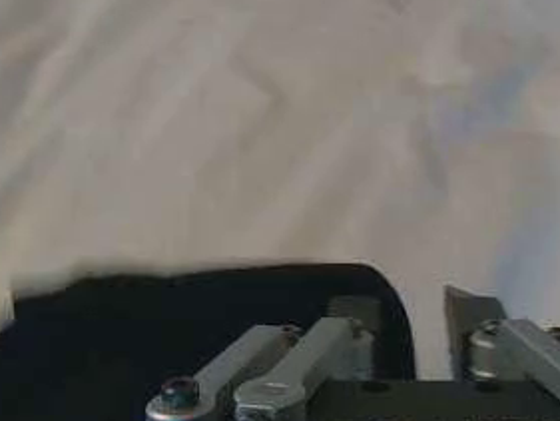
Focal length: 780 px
How far do you reckon the surface at [537, 234] is from the surface at [541, 22]? Use mm.
The 3D distance between the surface at [537, 234] and the surface at [541, 22] comes to 161 millimetres.
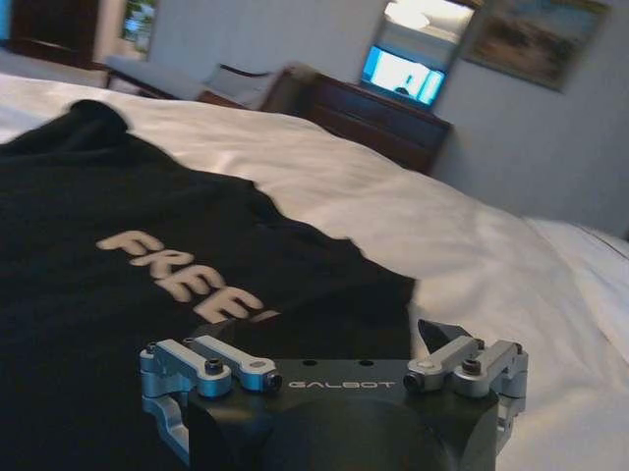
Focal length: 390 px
How far do you reckon the surface at [376, 89] is from the surface at [283, 82]? Use mm.
The 3D distance between the surface at [376, 89] and the surface at [283, 82] comes to 883 millimetres.
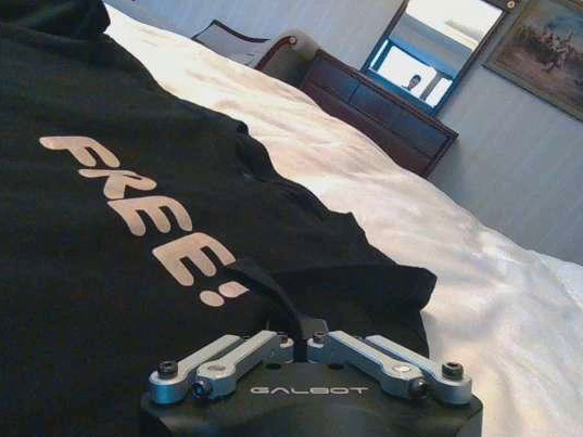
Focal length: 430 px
How far do you reckon the surface at [443, 131] is from the surface at [457, 106]? Use mm.
The 3D distance between the surface at [443, 131] and the surface at [457, 106] comes to 520 millimetres.
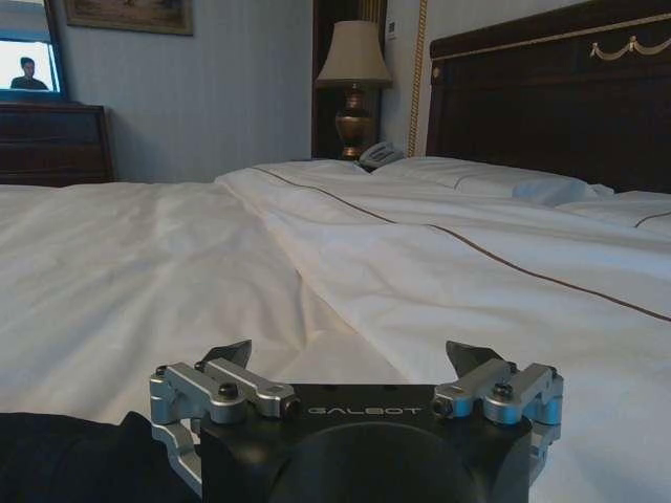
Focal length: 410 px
How far do you reckon the surface at [578, 178] is from the surface at [144, 133]? Use mm.
The 3D distance between the surface at [578, 178] and the surface at [144, 133] comes to 2852 millimetres.
